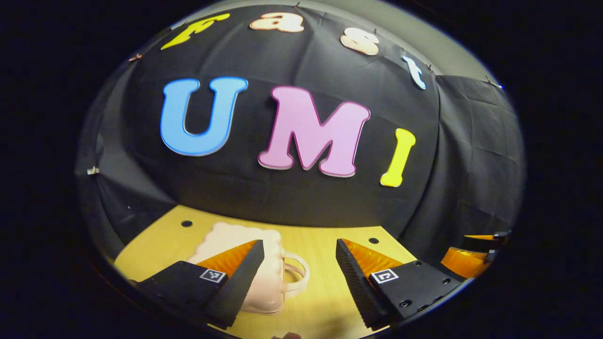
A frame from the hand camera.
**Question:** From the camera's point of view, is the spot at pixel <338, 68> more than 20 cm away? (Y/N)
**Answer:** Y.

**Question:** From the camera's point of view, is the spot at pixel <239, 148> more than 77 cm away? (Y/N)
**Answer:** N.

**Question:** From the camera's point of view, is the spot at pixel <204, 134> more than 70 cm away? (Y/N)
**Answer:** N.

**Question:** From the camera's point of view, is the spot at pixel <268, 158> more than 20 cm away? (Y/N)
**Answer:** Y.

